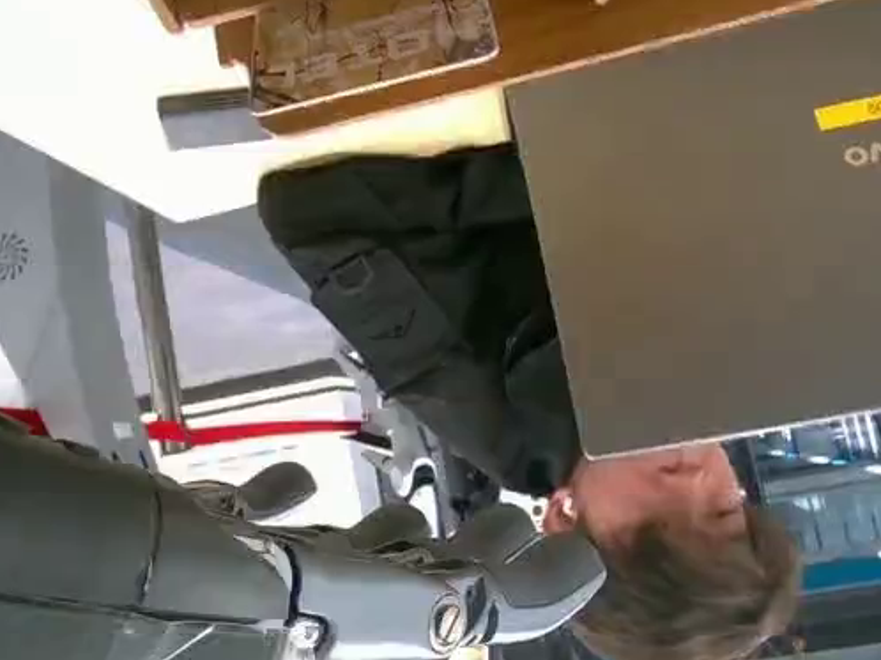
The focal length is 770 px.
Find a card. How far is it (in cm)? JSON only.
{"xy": [370, 30], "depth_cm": 17.2}
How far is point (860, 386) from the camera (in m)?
0.337
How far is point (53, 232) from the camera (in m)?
1.317
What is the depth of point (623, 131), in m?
0.395
